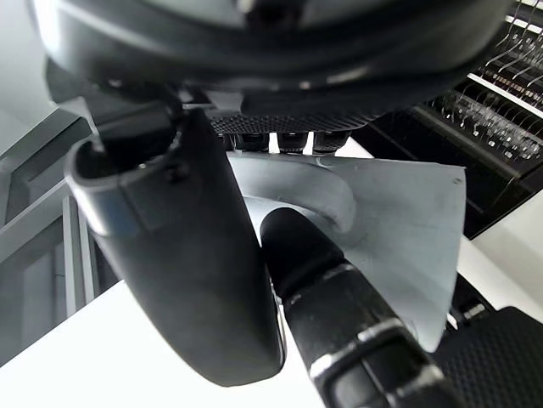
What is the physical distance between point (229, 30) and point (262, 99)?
0.014m

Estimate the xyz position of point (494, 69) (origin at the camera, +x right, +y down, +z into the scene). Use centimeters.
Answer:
(33.6, -21.5, 38.7)

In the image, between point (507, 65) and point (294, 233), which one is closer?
point (294, 233)

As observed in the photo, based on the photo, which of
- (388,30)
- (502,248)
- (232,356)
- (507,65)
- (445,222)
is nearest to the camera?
(388,30)

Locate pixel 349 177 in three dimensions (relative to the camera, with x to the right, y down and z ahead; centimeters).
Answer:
(2.8, -1.2, 9.6)

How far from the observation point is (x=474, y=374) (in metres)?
0.091

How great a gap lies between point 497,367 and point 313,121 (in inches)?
4.19

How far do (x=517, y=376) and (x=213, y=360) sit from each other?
0.330 feet

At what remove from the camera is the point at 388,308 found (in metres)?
0.062

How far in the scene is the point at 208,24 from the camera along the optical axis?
0.127 feet

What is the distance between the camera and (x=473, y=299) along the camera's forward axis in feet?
0.368

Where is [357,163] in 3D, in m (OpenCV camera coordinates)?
(0.031, -0.017, 0.099)

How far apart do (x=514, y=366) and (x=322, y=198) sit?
8.8 cm

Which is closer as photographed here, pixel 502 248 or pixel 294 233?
pixel 294 233

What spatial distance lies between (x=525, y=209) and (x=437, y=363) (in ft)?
0.865

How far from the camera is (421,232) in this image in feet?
0.288

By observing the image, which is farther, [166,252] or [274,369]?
[274,369]

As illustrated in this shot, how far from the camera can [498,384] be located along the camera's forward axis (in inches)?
3.33

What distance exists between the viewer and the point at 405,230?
0.291 ft

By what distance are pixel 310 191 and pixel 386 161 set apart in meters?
0.033

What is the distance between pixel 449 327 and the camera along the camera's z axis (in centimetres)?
11.1

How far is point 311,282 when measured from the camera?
0.063 meters

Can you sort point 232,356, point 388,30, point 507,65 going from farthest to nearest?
point 507,65, point 232,356, point 388,30
